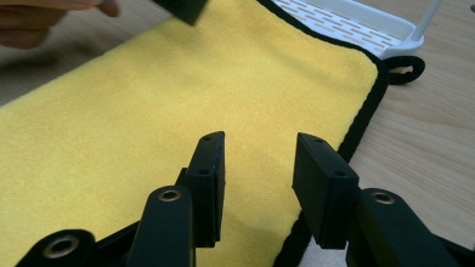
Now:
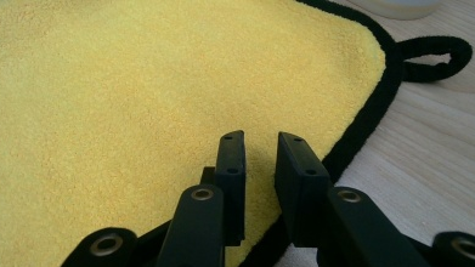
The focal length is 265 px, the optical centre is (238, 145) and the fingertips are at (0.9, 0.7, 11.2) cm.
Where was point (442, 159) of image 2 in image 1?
[427, 168]
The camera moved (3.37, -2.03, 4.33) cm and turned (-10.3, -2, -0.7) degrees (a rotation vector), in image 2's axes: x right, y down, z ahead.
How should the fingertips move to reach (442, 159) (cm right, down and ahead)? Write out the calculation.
In image 1: (427, 168)
Lens distortion: small
Corrected for the turn = (427, 168) rotated by (10.3, 2, 0.7) degrees = (441, 123)
Parallax in y = 123 - 159 = -36 px
Pixels from centre = 123 - 145 = -22 px
Depth = (focal length · move down - pixels from centre · move ahead) / parallax = (265 · (-2.03) - (-22) · 4.33) / (-36) = (-537.95 - (-95.26)) / (-36) = -442.69 / (-36) = 12.3 cm
Right of the camera = (x - centre x) · depth / focal length = (442 - 238) · 12.3 / 265 = 9.5 cm
Down from the camera = (y - centre y) · depth / focal length = (159 - 145) · 12.3 / 265 = 0.6 cm
From the fingertips = (right, down, depth) - fingertips = (9.5, 0.6, 12.3) - (0.9, 0.7, 11.2) = (8.6, -0.1, 1.1) cm
Between the fingers? no
